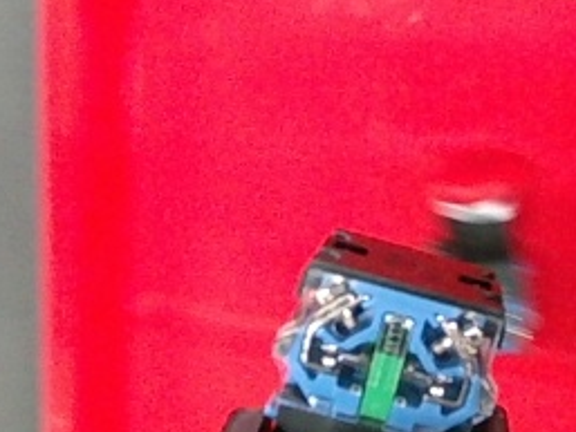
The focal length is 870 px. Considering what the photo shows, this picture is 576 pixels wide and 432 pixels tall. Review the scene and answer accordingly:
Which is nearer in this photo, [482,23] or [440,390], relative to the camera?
[440,390]

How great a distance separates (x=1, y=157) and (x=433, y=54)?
0.608 feet

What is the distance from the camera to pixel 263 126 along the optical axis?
0.354 meters

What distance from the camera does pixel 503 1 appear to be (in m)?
0.318

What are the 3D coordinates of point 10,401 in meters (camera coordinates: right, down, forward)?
(-0.125, 0.085, 0.427)

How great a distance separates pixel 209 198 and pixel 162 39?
0.221ft

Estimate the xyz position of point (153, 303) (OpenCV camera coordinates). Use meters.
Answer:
(-0.056, 0.037, 0.391)

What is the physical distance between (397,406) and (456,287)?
25 millimetres

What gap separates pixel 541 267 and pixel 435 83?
89mm

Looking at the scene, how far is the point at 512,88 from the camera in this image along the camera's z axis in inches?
12.95

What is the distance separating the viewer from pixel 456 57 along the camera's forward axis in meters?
0.329

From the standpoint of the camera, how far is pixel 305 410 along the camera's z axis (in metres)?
0.154

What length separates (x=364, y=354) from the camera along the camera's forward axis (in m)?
0.153

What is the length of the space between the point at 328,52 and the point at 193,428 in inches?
7.29

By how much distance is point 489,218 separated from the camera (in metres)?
0.315

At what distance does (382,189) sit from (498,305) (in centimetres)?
19.9

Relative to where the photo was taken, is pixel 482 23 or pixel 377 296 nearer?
pixel 377 296

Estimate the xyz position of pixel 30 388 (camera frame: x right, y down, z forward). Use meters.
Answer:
(-0.115, 0.078, 0.422)

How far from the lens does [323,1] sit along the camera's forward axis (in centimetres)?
33.1

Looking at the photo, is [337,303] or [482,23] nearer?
[337,303]

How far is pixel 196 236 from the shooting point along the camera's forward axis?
14.81 inches
